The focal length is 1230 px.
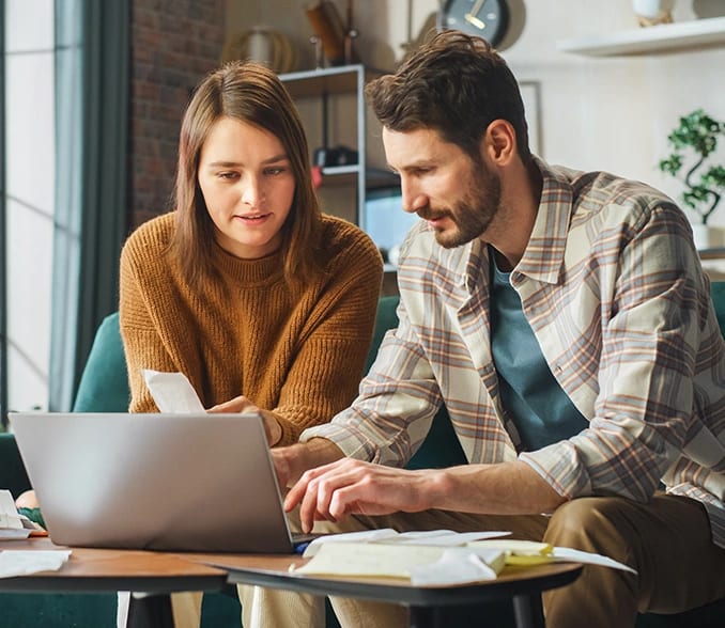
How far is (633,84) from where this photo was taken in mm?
4809

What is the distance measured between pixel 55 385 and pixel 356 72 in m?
1.79

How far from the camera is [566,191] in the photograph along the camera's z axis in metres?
1.85

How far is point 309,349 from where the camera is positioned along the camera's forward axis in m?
2.28

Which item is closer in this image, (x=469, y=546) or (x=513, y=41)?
(x=469, y=546)

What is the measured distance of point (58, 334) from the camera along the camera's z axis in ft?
15.4

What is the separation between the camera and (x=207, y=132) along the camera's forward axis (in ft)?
7.50

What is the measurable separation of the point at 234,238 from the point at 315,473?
916 mm

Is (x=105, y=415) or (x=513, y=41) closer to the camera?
(x=105, y=415)

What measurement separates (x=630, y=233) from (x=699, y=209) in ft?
9.74

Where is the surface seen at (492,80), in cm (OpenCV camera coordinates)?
(20, -35, 187)

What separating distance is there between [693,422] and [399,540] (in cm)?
63

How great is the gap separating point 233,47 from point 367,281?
3397 mm

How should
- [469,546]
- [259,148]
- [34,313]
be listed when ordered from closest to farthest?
[469,546] < [259,148] < [34,313]

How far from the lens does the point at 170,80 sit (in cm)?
534

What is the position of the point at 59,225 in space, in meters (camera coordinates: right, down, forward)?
(-1.17, -0.34, 4.74)

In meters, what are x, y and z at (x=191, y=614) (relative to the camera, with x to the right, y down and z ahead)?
(-0.28, 0.50, 2.05)

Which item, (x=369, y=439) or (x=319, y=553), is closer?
(x=319, y=553)

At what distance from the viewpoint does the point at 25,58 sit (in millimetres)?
4727

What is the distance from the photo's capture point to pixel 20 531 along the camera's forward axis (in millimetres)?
1576

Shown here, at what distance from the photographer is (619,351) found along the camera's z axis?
1.66 m

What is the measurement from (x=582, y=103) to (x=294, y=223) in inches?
112

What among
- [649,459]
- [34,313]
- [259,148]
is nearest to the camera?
[649,459]
